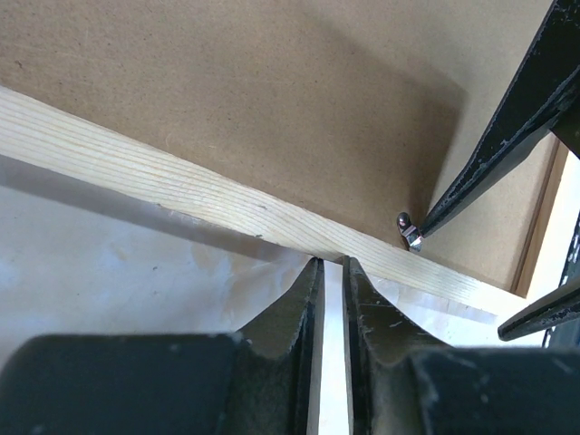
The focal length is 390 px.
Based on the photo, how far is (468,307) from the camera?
0.729ft

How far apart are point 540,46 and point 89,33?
0.426 feet

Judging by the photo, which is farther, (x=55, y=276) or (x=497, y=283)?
(x=497, y=283)

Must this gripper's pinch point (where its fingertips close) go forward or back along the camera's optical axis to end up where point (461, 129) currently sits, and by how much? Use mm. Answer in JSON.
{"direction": "forward", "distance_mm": 38}

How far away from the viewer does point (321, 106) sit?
0.144 meters

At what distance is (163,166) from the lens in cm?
11.5

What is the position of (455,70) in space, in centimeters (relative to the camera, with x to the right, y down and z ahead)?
(7.9, -7.1, 17.9)

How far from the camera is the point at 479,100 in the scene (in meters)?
0.191

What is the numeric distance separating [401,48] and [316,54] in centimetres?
4.3

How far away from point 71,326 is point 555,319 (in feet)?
0.538

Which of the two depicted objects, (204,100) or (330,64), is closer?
(204,100)

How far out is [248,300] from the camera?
0.497ft

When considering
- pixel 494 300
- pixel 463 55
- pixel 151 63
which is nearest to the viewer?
pixel 151 63

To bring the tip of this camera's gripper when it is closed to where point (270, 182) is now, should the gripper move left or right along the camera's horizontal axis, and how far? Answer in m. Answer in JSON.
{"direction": "left", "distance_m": 0.023}

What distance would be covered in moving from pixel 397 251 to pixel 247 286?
0.063 meters

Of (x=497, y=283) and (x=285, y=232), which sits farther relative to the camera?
(x=497, y=283)

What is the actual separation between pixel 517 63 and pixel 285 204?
6.55 inches

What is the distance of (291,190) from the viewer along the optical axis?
0.143 m

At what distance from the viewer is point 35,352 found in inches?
1.39

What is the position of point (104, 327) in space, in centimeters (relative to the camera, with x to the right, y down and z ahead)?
(-5.7, 3.4, 12.7)

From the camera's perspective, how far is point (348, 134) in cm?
15.3

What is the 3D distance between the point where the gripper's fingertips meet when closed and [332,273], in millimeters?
13

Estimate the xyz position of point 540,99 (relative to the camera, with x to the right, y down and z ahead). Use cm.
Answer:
(8.2, -3.9, 11.9)

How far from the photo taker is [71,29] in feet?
0.344

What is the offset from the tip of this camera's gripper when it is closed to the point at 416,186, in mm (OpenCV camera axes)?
(42, -34, 27)

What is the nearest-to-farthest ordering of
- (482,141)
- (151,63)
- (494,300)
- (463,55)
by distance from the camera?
(151,63) → (482,141) → (463,55) → (494,300)

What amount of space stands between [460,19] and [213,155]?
0.138 metres
